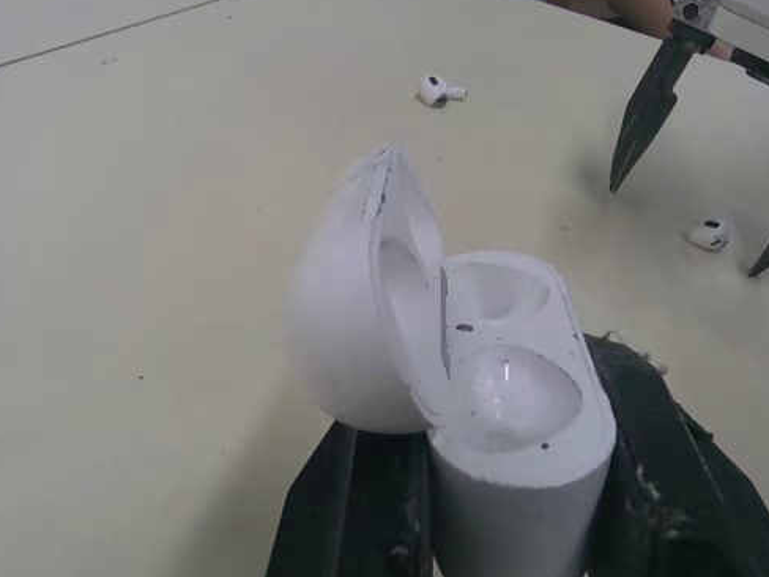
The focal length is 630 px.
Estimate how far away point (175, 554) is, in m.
0.13
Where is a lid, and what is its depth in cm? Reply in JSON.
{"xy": [367, 363], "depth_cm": 6.0}
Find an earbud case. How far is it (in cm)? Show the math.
Pixel: (462, 350)
Edge pixels: (333, 197), (587, 541)
Apparent size = sqrt((587 - 333)**2 + (541 - 197)**2) = 428 px
Actual size ~ 4.8 cm
Distance from the camera = focal length * actual size / apparent size = 630 * 4.8 / 428 = 7.1 cm
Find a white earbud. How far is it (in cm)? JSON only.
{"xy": [437, 92], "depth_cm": 33.2}
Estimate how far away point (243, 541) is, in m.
0.14
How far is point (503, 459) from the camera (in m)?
0.06
